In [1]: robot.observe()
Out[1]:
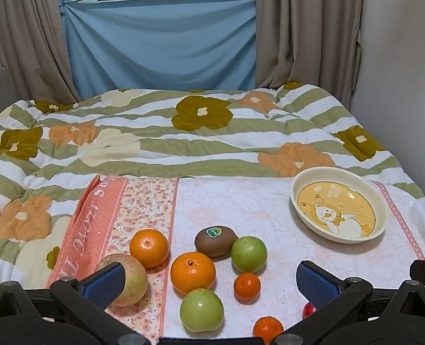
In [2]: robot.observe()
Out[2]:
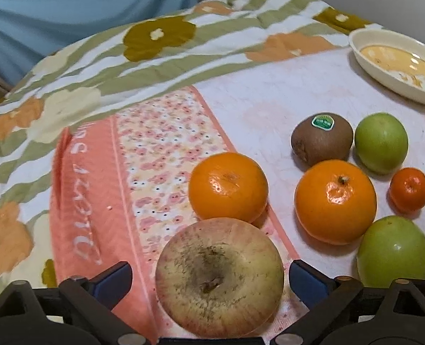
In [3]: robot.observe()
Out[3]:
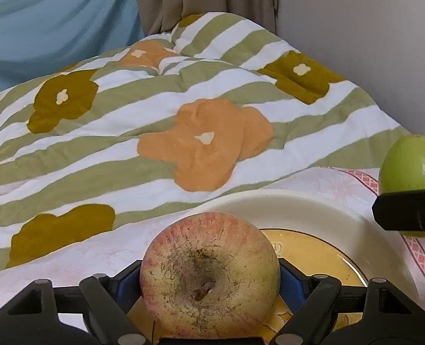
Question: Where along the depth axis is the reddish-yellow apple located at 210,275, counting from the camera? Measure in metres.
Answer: In this image, the depth of the reddish-yellow apple located at 210,275 is roughly 0.112 m.

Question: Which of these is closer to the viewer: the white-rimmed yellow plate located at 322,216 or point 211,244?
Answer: In this photo, of the white-rimmed yellow plate located at 322,216 and point 211,244, the one closer to the camera is point 211,244.

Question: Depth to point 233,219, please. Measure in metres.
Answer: Seen from the camera, point 233,219 lies at a depth of 0.127 m.

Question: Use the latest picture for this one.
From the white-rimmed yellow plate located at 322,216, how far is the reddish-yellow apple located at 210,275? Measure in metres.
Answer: A straight line from the white-rimmed yellow plate located at 322,216 to the reddish-yellow apple located at 210,275 would be 0.110 m long.

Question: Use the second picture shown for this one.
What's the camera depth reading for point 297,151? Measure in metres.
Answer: The camera is separated from point 297,151 by 0.219 m.

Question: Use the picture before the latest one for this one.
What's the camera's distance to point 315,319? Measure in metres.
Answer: The photo places point 315,319 at a depth of 0.066 m.

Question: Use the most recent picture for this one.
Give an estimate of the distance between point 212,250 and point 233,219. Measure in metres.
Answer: The distance of point 212,250 from point 233,219 is about 0.021 m.

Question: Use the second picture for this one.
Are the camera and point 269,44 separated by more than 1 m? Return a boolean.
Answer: False

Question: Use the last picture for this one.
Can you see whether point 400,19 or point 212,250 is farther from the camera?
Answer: Comparing how far point 400,19 and point 212,250 are from the camera, the farther is point 400,19.

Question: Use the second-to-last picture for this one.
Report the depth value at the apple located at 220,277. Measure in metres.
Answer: The range from the camera to the apple located at 220,277 is 0.121 m.

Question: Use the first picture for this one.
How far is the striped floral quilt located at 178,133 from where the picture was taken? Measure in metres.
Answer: The depth of the striped floral quilt located at 178,133 is 1.044 m.

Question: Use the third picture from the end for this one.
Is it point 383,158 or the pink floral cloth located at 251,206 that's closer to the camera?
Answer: In the depth comparison of point 383,158 and the pink floral cloth located at 251,206, the closer one is the pink floral cloth located at 251,206.

